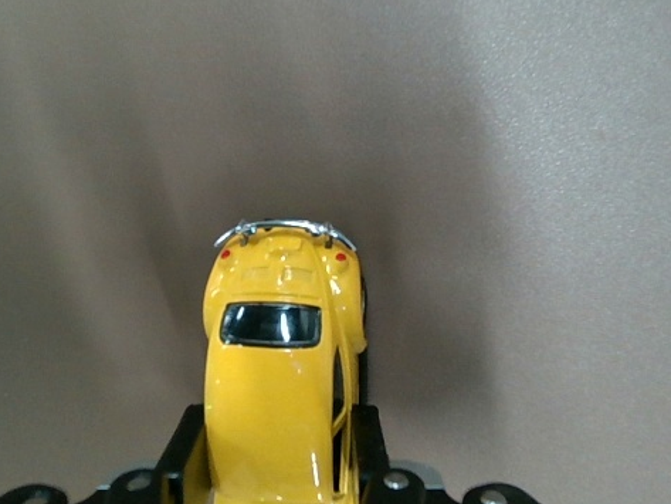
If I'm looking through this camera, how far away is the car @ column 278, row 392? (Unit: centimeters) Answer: 13.8 centimeters
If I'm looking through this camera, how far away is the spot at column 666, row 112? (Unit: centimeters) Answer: 14.4 centimeters
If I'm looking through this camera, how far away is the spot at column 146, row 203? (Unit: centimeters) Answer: 17.1 centimeters
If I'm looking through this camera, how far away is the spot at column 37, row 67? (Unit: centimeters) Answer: 16.5 centimeters
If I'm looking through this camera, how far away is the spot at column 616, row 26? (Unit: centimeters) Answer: 14.0 centimeters
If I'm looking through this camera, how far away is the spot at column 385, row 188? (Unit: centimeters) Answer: 15.9 centimeters
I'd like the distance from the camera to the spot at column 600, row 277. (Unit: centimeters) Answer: 15.6 centimeters
